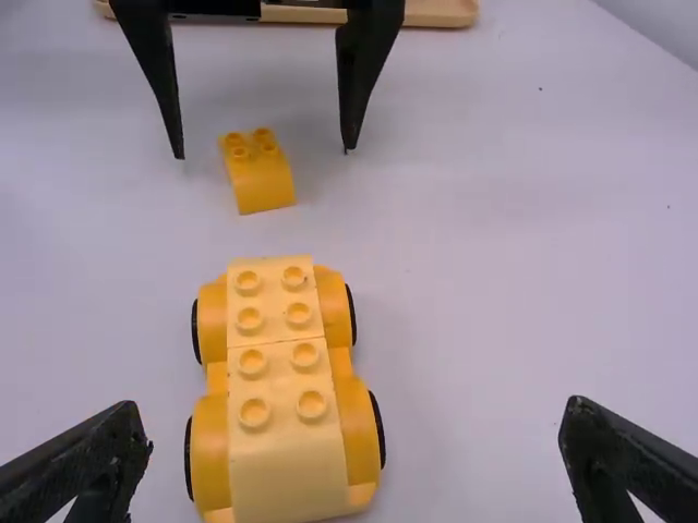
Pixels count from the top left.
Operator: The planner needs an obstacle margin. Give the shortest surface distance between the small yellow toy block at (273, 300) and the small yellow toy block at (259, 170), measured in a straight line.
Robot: 7.4 centimetres
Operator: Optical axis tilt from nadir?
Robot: 42°
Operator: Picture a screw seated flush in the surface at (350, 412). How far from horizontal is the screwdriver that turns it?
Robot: 82°
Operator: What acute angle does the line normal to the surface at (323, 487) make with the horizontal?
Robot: 39°
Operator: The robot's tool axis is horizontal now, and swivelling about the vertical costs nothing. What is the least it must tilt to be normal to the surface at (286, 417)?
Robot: 87°
